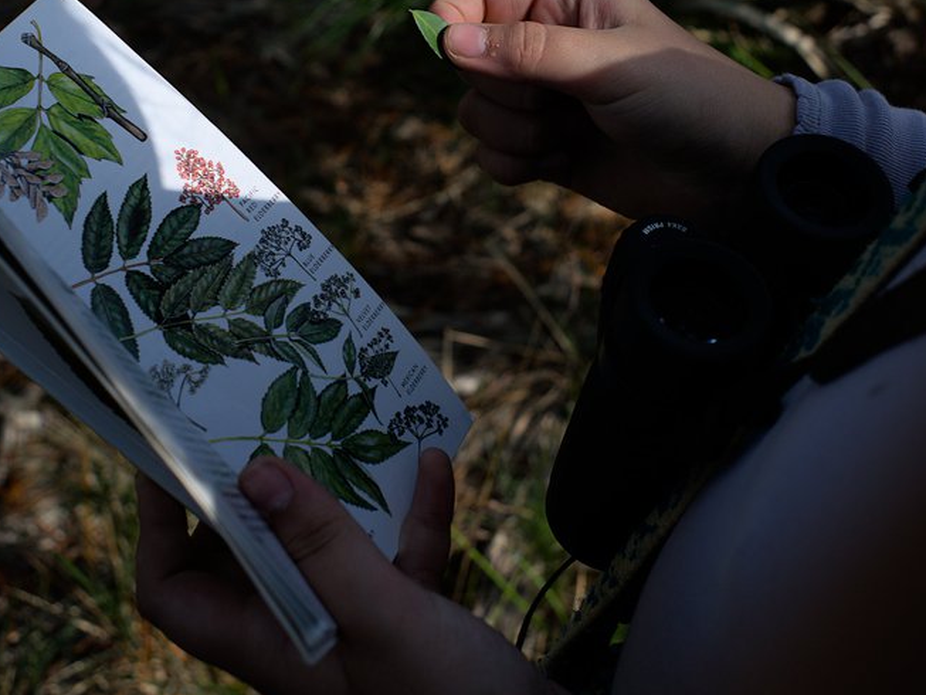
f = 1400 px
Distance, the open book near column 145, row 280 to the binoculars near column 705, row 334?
157mm
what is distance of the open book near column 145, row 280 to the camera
395mm
